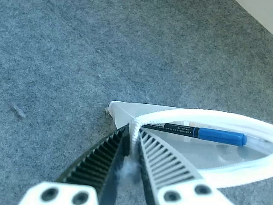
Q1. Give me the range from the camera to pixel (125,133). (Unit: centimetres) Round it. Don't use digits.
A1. thirteen centimetres

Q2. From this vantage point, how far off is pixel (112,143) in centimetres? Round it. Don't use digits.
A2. twelve centimetres

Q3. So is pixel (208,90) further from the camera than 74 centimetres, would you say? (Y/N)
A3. N

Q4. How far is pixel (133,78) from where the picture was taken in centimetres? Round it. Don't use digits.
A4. thirty-four centimetres

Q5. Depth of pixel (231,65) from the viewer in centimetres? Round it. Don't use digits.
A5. thirty-nine centimetres

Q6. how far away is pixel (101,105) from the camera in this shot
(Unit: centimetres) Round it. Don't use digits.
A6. thirty-two centimetres

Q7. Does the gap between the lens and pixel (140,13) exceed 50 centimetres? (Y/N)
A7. N

